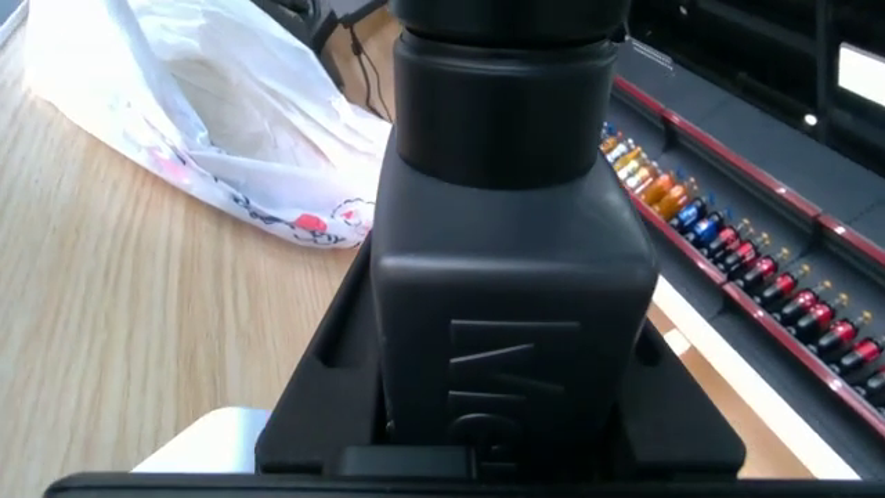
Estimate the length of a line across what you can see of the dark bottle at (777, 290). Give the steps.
Physical size ~ 28.3 cm
Edge pixels: (759, 305), (808, 266)
Size in the image = sqrt((808 - 759)**2 + (305 - 266)**2) = 63 px
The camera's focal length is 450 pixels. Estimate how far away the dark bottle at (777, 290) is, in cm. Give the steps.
Distance from the camera = focal length * physical size / size in the image = 450 * 28.3 / 63 = 202.1 cm
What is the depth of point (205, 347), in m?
0.22
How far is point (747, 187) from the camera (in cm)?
227.8
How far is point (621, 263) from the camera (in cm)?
5.8
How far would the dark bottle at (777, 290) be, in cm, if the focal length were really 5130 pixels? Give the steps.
Distance from the camera = focal length * physical size / size in the image = 5130 * 28.3 / 63 = 2304.4 cm
